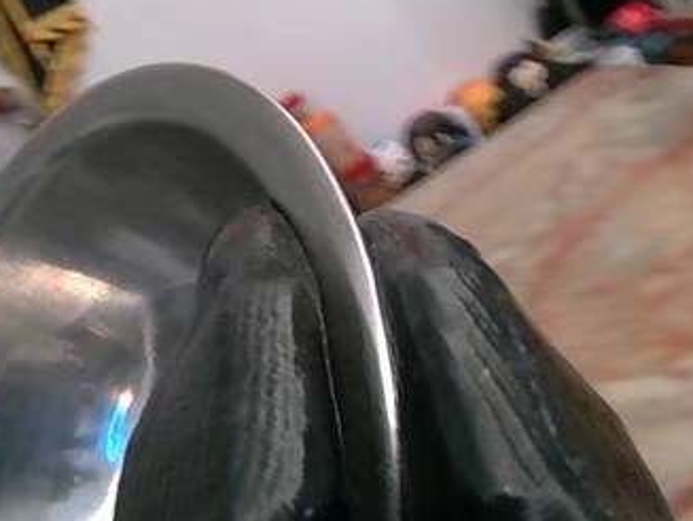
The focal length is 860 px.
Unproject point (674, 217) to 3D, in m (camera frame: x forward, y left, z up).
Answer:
(0.663, -0.240, 0.034)

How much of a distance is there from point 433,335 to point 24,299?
0.12 m

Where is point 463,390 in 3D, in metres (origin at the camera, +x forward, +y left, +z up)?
(0.068, -0.009, -0.010)

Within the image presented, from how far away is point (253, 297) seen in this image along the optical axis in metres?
0.07

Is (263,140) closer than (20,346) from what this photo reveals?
Yes

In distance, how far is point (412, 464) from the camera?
7.0cm

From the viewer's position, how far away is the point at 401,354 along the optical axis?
0.07m

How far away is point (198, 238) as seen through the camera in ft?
0.50

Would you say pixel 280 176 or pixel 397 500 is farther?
pixel 280 176

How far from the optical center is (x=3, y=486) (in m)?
0.16

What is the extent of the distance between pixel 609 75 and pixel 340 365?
42.09 inches

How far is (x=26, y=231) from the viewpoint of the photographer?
16.1 centimetres

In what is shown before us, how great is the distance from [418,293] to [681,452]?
41.8 cm

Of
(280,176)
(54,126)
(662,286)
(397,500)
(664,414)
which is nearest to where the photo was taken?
(397,500)

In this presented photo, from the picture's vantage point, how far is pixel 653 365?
529 millimetres

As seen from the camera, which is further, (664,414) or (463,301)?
(664,414)

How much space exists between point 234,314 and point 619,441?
31 millimetres

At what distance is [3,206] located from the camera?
0.524ft

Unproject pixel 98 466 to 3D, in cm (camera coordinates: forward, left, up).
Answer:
(16.8, 4.9, -4.1)

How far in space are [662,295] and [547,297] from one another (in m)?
0.10

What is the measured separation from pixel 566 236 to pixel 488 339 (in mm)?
703

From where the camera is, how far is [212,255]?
0.289 feet

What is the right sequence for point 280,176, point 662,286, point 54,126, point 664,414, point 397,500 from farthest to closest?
point 662,286, point 664,414, point 54,126, point 280,176, point 397,500
